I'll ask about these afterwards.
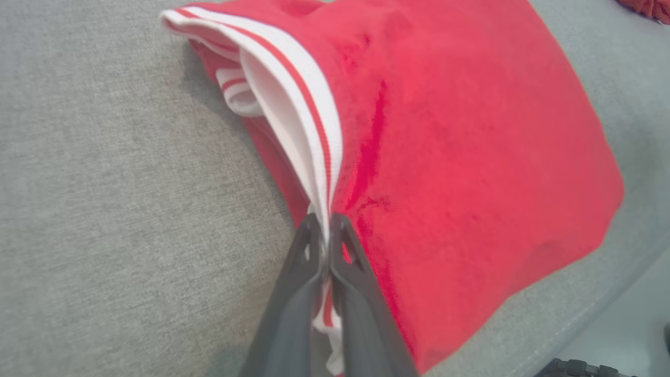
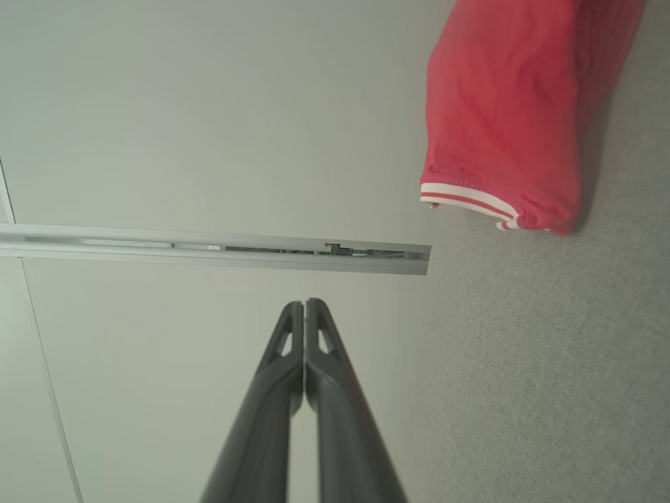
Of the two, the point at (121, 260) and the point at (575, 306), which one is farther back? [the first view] point at (575, 306)
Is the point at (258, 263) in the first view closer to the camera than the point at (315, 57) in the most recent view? Yes
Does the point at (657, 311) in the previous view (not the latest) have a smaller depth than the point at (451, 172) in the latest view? No
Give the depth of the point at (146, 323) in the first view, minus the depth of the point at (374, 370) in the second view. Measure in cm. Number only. -76.5
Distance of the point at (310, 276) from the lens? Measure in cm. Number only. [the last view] 80.5
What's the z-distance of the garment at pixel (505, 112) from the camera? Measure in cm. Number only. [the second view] 21.8
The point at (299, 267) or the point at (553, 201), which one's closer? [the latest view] point at (553, 201)
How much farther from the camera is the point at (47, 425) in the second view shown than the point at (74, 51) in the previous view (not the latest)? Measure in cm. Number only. 71.2
